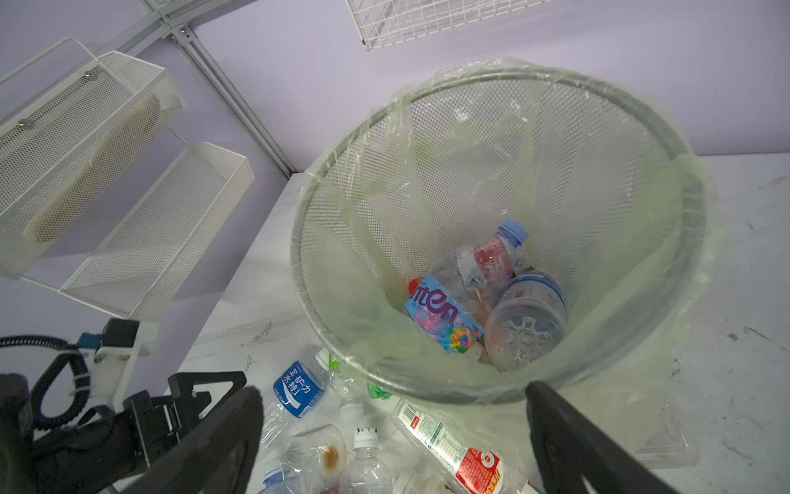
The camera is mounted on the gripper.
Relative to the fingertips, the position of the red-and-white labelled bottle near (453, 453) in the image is lower.
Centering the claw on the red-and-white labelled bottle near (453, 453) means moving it 6.9 cm to the right and 23.5 cm down.
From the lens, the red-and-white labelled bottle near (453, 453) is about 29.4 cm away.
